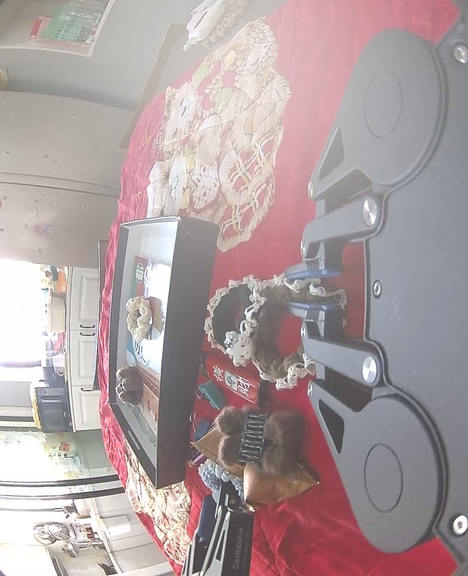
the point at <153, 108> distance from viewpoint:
43.7 centimeters
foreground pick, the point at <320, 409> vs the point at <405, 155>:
the point at <405, 155>
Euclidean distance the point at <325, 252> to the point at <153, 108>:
53.0 centimeters
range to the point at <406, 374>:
4.3 centimeters
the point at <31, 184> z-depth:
100.4 centimeters
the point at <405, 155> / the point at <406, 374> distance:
4.4 centimeters
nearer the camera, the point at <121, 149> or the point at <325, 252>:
the point at <325, 252>
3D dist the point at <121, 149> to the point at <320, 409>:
73.9 centimeters
